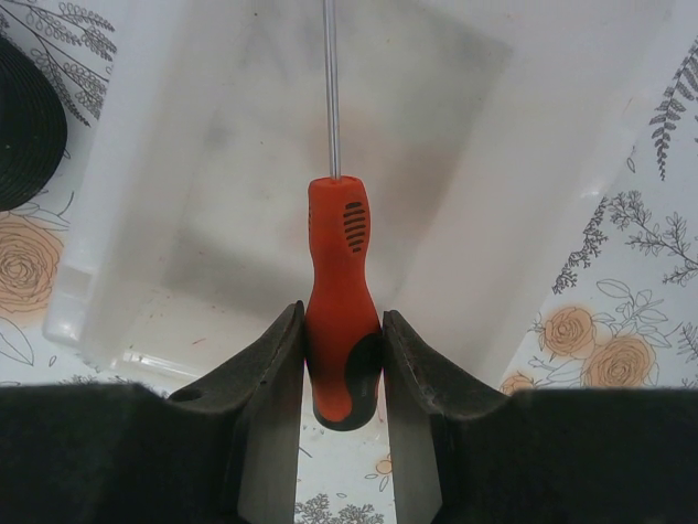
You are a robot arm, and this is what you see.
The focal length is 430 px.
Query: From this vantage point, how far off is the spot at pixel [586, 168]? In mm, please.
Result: 192 mm.
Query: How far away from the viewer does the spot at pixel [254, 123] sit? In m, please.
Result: 0.169 m.
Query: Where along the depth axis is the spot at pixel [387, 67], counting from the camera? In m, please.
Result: 0.167 m.
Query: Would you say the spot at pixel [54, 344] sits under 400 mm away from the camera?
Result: Yep.
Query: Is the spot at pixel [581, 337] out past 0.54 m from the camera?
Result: Nope.
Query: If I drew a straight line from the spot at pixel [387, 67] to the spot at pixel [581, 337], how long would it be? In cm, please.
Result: 16.4 cm.
